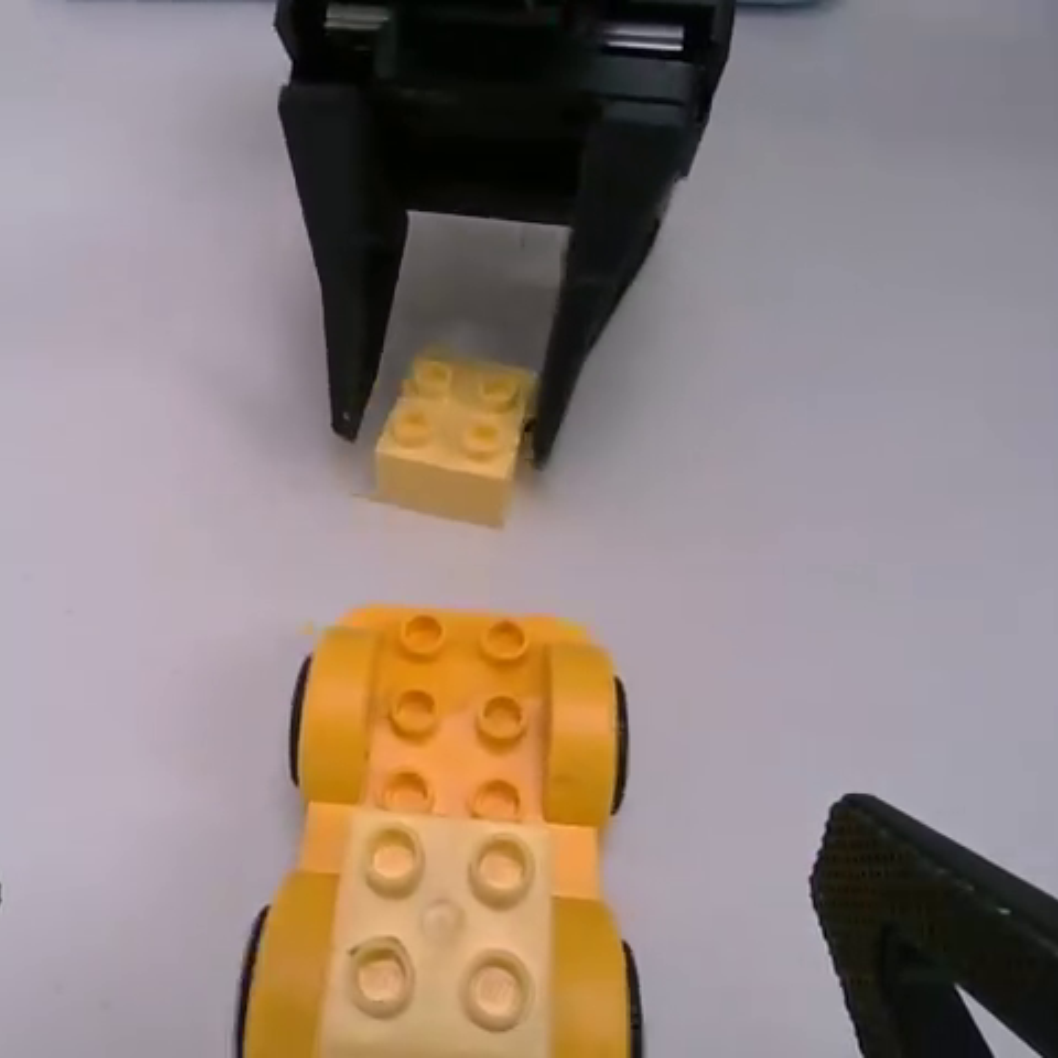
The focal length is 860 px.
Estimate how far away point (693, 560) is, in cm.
20.5
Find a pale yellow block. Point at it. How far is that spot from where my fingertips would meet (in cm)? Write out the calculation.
Where the fingertips would meet: at (406, 849), depth: about 9.5 cm
Pale yellow block: at (439, 946), depth: about 12.3 cm
Ahead = object depth - fingertip depth = 12.3 - 9.5 = 2.8 cm
Right of the fingertips: about 0.5 cm
Down from the fingertips: about 2.4 cm
Total distance = sqrt(ahead^2 + right^2 + down^2) = sqrt(2.8^2 + 0.5^2 + 2.4^2) = 3.7 cm
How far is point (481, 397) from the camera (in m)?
0.214
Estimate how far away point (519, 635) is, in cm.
16.9
